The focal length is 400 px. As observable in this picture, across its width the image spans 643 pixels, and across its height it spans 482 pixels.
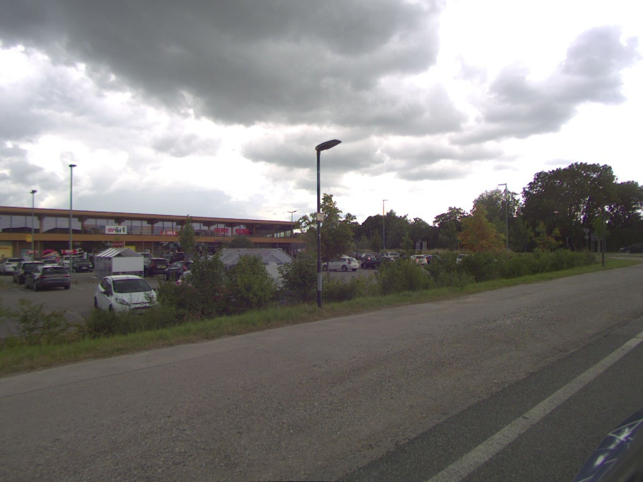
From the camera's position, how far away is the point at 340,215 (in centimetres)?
1674

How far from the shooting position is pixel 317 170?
10058 mm

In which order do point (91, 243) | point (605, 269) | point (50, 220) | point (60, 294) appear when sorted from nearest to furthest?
point (60, 294) → point (605, 269) → point (50, 220) → point (91, 243)

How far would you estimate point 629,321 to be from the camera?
7.79 m

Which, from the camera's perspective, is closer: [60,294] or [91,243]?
[60,294]

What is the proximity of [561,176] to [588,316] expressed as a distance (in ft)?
266

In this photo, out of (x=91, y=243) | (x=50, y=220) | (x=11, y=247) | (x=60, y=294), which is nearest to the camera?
(x=60, y=294)

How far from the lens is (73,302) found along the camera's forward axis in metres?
17.7

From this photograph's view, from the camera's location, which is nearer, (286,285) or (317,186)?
(317,186)

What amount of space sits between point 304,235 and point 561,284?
10.1m

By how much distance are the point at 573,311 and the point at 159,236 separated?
63.6 metres

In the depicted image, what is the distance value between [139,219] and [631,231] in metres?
87.5

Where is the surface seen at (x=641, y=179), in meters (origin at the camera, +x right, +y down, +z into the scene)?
(59.94, -11.19, 78.27)

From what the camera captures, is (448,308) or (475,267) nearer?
(448,308)

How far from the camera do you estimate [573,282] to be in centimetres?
1637

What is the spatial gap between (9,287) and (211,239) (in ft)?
153

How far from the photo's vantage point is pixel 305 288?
13.6m

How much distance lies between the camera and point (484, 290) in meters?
14.2

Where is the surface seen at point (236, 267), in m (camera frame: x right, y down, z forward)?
(-2.65, 0.79, 12.26)

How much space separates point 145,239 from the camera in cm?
6242

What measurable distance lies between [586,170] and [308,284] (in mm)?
79126

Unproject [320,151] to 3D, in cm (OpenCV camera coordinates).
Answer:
(-5, -218, 1008)

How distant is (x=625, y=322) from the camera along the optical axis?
305 inches
